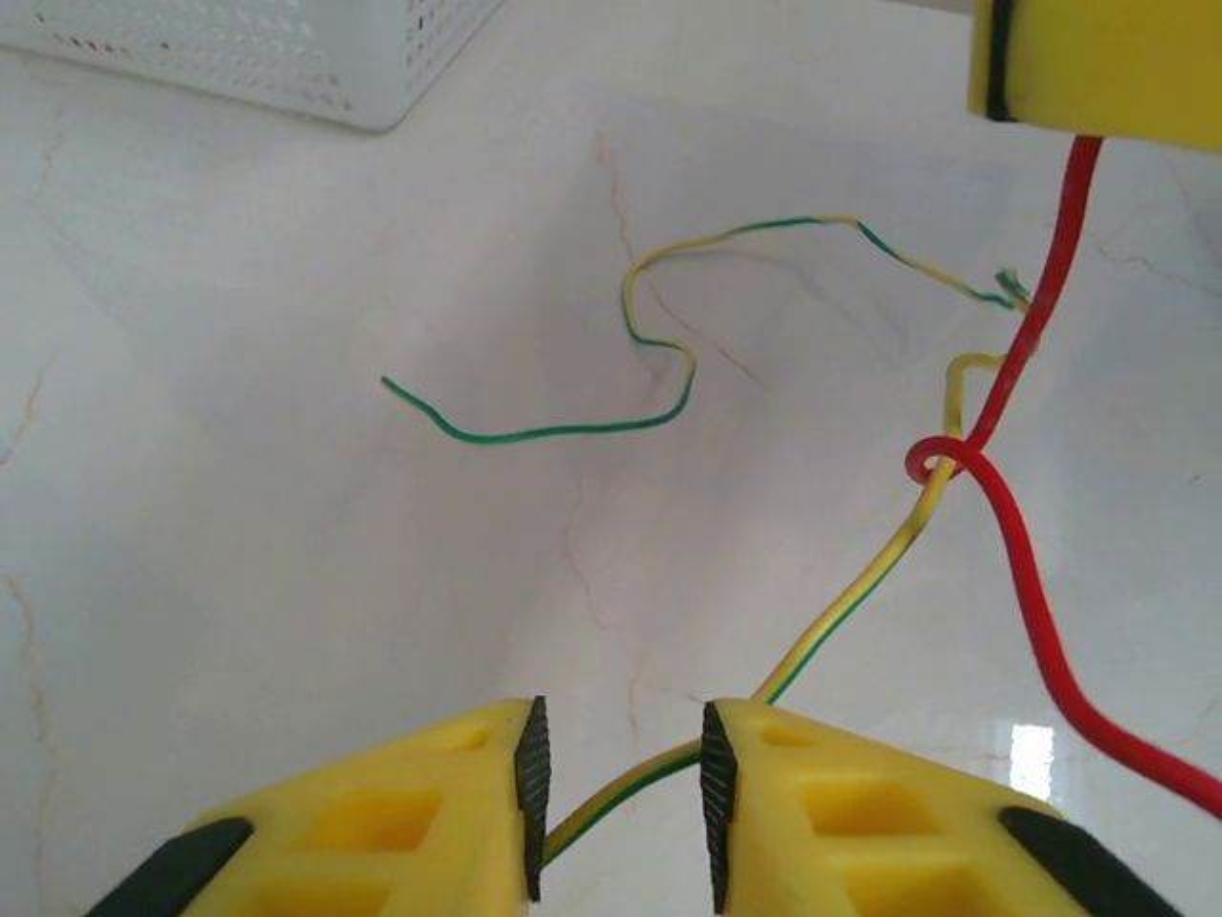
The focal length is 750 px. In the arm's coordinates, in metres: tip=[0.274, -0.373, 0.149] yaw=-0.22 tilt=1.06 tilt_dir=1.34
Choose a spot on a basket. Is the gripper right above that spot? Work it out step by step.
Basket: pixel (354, 62)
Spot straight below the gripper: (621, 869)
Gap right in the picture: about -0.114 m
Gap up in the picture: about 0.307 m
Picture right, in the arm's axes = (cos(yaw), sin(yaw)) = (cos(-0.22), sin(-0.22)) = (0.976, -0.218)
Picture up, in the arm's axes = (-sin(yaw), cos(yaw)) = (0.218, 0.976)
Move = gap right * picture right + gap up * picture up = -0.114 * (0.976, -0.218) + 0.307 * (0.218, 0.976) = (-0.044, 0.324) m
Target = tip + move = (0.274, -0.373) + (-0.044, 0.324) = (0.230, -0.049) m
Length of the move = sqrt((-0.044)^2 + 0.324^2) = 0.327 m
Lined up (within 0.02 m)? 0.327 >= 0.02, so no
